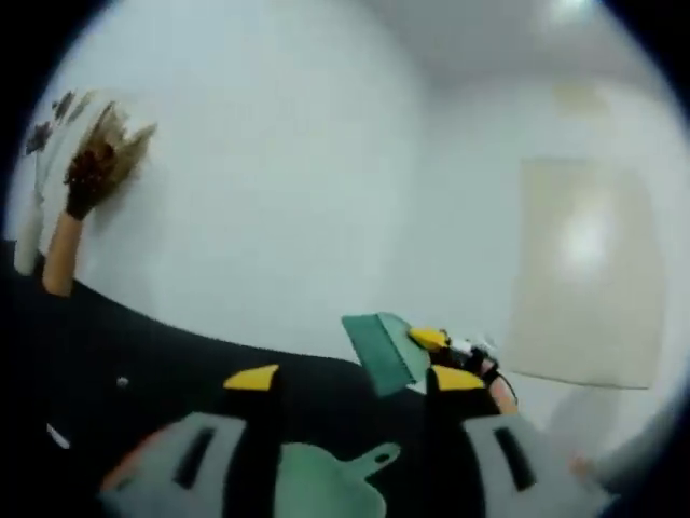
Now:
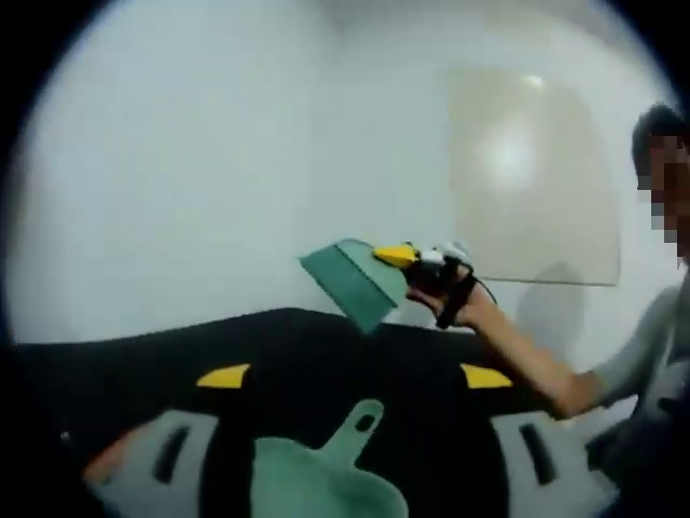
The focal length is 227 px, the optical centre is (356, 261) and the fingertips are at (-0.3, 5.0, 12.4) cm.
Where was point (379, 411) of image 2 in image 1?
[395, 453]
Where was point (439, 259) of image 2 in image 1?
[467, 350]
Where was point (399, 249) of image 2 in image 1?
[432, 334]
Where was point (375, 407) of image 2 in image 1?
[393, 450]
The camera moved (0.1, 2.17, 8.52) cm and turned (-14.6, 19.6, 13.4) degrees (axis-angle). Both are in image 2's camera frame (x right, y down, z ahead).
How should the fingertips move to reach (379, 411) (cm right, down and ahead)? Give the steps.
Same point in image 1: (395, 453)
Lens distortion: too large to triangulate
Depth by eye ≈ 17.9 cm
Right of the camera ≈ 2.2 cm
Down from the camera ≈ 14.0 cm
From the fingertips = (right, down, depth) - fingertips = (2.2, 14.0, 17.9) - (-0.3, 5.0, 12.4) = (2.5, 9.0, 5.5) cm
If I closed now, would that point be between the fingertips? no
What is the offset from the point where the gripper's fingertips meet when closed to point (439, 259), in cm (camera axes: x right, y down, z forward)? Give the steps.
Same point in image 1: (467, 350)
Lens distortion: too large to triangulate
Depth by eye ≈ 30.6 cm
Right of the camera ≈ 11.8 cm
Down from the camera ≈ -0.3 cm
From the fingertips = (right, down, depth) - fingertips = (11.8, -0.3, 30.6) - (-0.3, 5.0, 12.4) = (12.1, -5.3, 18.2) cm
If I closed now, would that point be between the fingertips? no
